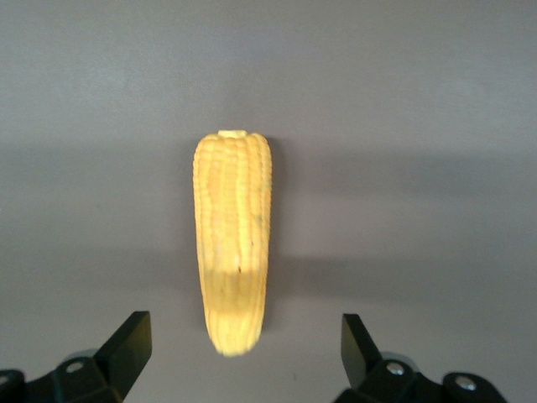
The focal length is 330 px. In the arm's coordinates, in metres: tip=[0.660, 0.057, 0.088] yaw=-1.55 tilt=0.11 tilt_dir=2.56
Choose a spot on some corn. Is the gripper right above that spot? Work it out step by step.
Corn: pixel (232, 159)
Spot straight below the gripper: (258, 278)
Gap right in the image ≈ -0.013 m
Gap up in the image ≈ 0.078 m
Image right, in the arm's axes = (cos(yaw), sin(yaw)) = (cos(-1.55), sin(-1.55)) = (0.021, -1.000)
Image up, in the arm's axes = (-sin(yaw), cos(yaw)) = (1.000, 0.021)
Move = gap right × image right + gap up × image up = -0.013 × (0.021, -1.000) + 0.078 × (1.000, 0.021) = (0.078, 0.015) m
New position = tip + move = (0.660, 0.057) + (0.078, 0.015) = (0.738, 0.072) m
Length of the move = √(0.078² + 0.015²) = 0.079 m
Lined up (within 0.02 m)? 0.079 ≥ 0.02, so no
